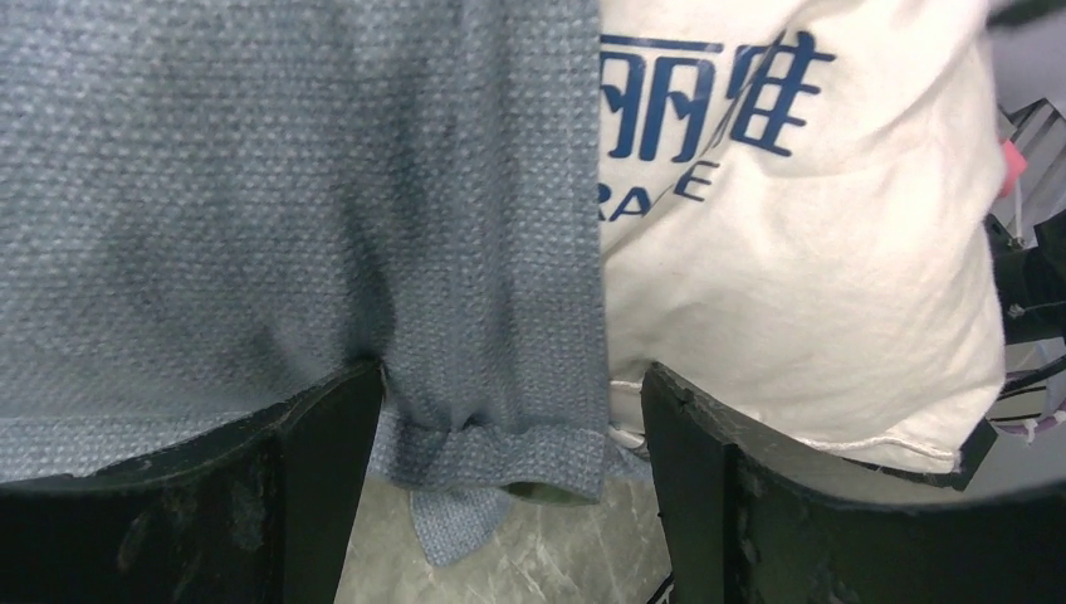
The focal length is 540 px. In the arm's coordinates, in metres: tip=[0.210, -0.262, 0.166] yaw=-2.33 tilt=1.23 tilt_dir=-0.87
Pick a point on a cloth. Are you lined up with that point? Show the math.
Cloth: pixel (801, 156)
Going straight down, the gripper lands at: (509, 369)
Offset right in the image ~ 0.038 m
Offset up in the image ~ 0.031 m
Image right, in the arm's axes = (cos(yaw), sin(yaw)) = (cos(-2.33), sin(-2.33)) = (-0.688, -0.725)
Image up, in the arm's axes = (-sin(yaw), cos(yaw)) = (0.725, -0.688)
Move = offset right * image right + offset up * image up = 0.038 * (-0.688, -0.725) + 0.031 * (0.725, -0.688) = (-0.004, -0.049) m
Goal = tip + move = (0.210, -0.262) + (-0.004, -0.049) = (0.206, -0.311) m
Distance to move = sqrt((-0.004)**2 + (-0.049)**2) = 0.049 m
Lined up (within 0.02 m)? 0.049 >= 0.02, so no
